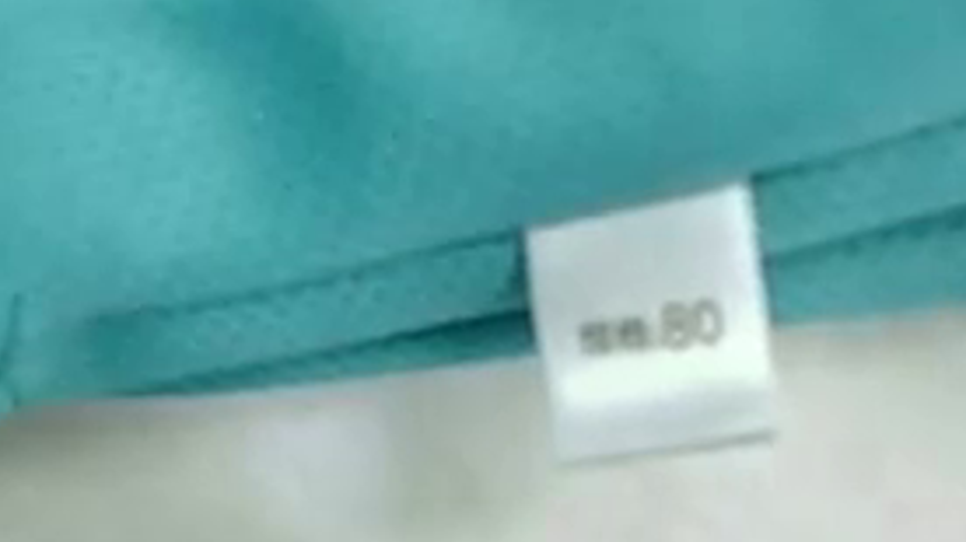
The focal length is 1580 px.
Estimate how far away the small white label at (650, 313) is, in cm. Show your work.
Real span: about 1.6 cm
Edges: (636, 210), (669, 449)
Span in the image = sqrt((669 - 636)^2 + (449 - 210)^2) = 241 px
Depth = focal length * real span / span in the image = 1580 * 1.6 / 241 = 10.5 cm
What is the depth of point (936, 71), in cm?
10.8
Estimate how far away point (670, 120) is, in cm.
10.2
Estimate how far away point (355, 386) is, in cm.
12.0
